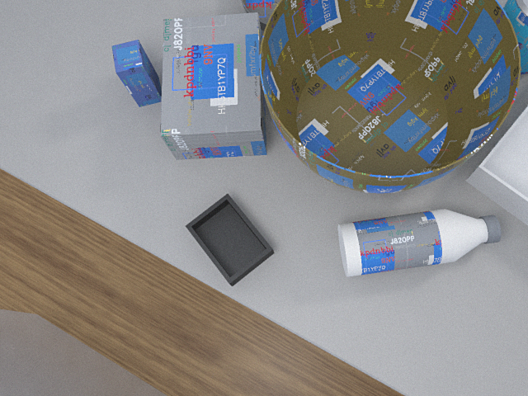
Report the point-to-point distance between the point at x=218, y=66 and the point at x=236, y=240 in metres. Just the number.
0.201
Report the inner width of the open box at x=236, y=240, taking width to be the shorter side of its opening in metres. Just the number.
0.051
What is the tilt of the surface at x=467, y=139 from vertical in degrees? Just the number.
18
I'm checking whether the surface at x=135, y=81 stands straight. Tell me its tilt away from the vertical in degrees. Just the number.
0
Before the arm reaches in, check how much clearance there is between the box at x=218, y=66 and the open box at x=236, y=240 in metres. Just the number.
0.054
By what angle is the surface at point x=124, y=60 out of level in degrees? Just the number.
0
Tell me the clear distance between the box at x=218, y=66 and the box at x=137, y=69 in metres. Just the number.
0.019
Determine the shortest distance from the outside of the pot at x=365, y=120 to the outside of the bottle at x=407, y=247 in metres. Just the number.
0.026
